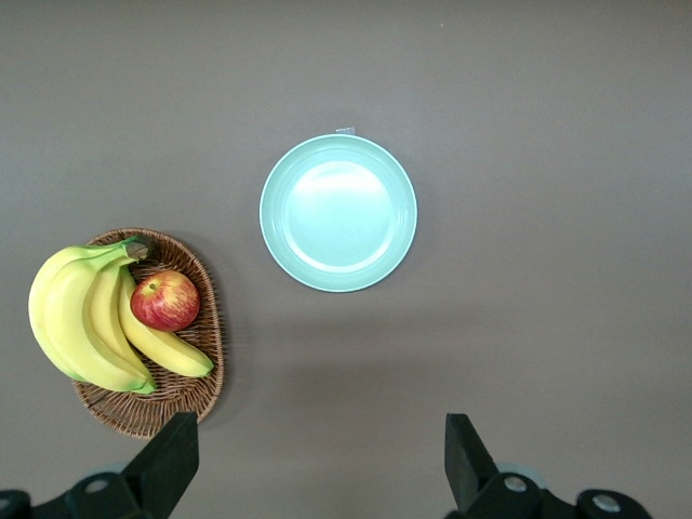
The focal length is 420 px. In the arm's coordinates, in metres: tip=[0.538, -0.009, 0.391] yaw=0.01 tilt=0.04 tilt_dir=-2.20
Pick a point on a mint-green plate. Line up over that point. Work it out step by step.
Mint-green plate: pixel (338, 213)
Going straight down, the gripper lands at: (349, 276)
Gap right in the image ≈ -0.012 m
Gap up in the image ≈ 0.081 m
Image right, in the arm's axes = (cos(yaw), sin(yaw)) = (cos(0.01), sin(0.01)) = (1.000, 0.010)
Image up, in the arm's axes = (-sin(yaw), cos(yaw)) = (-0.010, 1.000)
Move = gap right × image right + gap up × image up = -0.012 × (1.000, 0.010) + 0.081 × (-0.010, 1.000) = (-0.013, 0.081) m
Target = tip + move = (0.538, -0.009) + (-0.013, 0.081) = (0.525, 0.072) m
Distance to move = √((-0.013)² + 0.081²) = 0.082 m
Lined up already (within 0.02 m)? 0.082 ≥ 0.02, so no
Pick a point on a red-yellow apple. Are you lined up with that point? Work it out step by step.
Red-yellow apple: pixel (164, 301)
Going straight down, the gripper lands at: (349, 276)
Gap right in the image ≈ -0.218 m
Gap up in the image ≈ -0.019 m
Image right, in the arm's axes = (cos(yaw), sin(yaw)) = (cos(0.01), sin(0.01)) = (1.000, 0.010)
Image up, in the arm's axes = (-sin(yaw), cos(yaw)) = (-0.010, 1.000)
Move = gap right × image right + gap up × image up = -0.218 × (1.000, 0.010) + (-0.019) × (-0.010, 1.000) = (-0.218, -0.021) m
Target = tip + move = (0.538, -0.009) + (-0.218, -0.021) = (0.320, -0.030) m
Distance to move = √((-0.218)² + (-0.021)²) = 0.219 m
Lined up (within 0.02 m)? 0.219 ≥ 0.02, so no
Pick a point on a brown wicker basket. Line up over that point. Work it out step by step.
Brown wicker basket: pixel (211, 315)
Going straight down, the gripper lands at: (349, 276)
Gap right in the image ≈ -0.179 m
Gap up in the image ≈ -0.048 m
Image right, in the arm's axes = (cos(yaw), sin(yaw)) = (cos(0.01), sin(0.01)) = (1.000, 0.010)
Image up, in the arm's axes = (-sin(yaw), cos(yaw)) = (-0.010, 1.000)
Move = gap right × image right + gap up × image up = -0.179 × (1.000, 0.010) + (-0.048) × (-0.010, 1.000) = (-0.179, -0.050) m
Target = tip + move = (0.538, -0.009) + (-0.179, -0.050) = (0.359, -0.059) m
Distance to move = √((-0.179)² + (-0.050)²) = 0.186 m
Lined up already (within 0.02 m)? 0.186 ≥ 0.02, so no
